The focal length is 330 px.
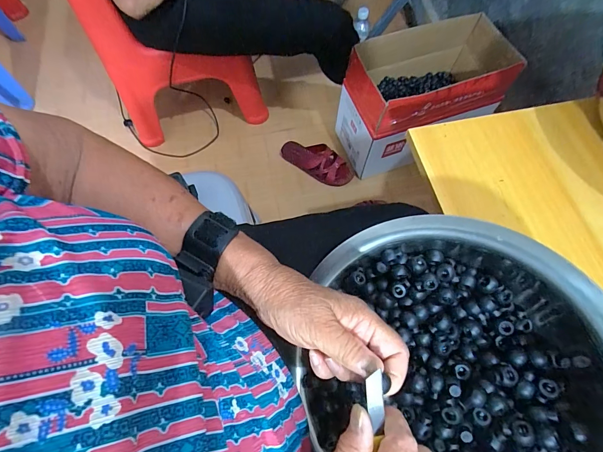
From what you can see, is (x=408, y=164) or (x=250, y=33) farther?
(x=408, y=164)

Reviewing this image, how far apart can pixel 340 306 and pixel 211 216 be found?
132mm

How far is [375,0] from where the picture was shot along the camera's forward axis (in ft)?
4.104

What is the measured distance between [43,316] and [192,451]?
98 millimetres

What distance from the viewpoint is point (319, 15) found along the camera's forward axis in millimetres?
792

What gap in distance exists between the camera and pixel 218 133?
104.5cm

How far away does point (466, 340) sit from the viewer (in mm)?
323

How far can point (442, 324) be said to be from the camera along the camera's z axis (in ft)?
1.063

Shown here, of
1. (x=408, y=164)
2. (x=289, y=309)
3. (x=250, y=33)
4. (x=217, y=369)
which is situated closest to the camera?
(x=217, y=369)

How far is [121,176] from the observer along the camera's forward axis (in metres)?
0.274

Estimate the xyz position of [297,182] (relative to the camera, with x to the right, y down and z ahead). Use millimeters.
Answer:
(-13, -137, 1018)

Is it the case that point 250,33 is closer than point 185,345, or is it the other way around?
point 185,345

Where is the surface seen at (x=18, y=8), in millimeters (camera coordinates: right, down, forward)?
(-1021, -787, 1166)

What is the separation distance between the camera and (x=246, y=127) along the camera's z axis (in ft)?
3.484

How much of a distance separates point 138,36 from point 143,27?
0.031m

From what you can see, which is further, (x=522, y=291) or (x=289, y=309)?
(x=522, y=291)

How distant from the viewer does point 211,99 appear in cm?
110.1

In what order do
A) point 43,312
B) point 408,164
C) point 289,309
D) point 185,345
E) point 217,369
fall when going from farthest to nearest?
1. point 408,164
2. point 289,309
3. point 217,369
4. point 185,345
5. point 43,312

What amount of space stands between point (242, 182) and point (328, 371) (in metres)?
0.810

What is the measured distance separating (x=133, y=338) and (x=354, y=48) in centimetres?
83.3

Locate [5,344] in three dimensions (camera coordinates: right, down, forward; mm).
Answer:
(-118, 47, 130)

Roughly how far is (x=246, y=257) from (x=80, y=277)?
0.128m

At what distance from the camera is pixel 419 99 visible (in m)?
0.742
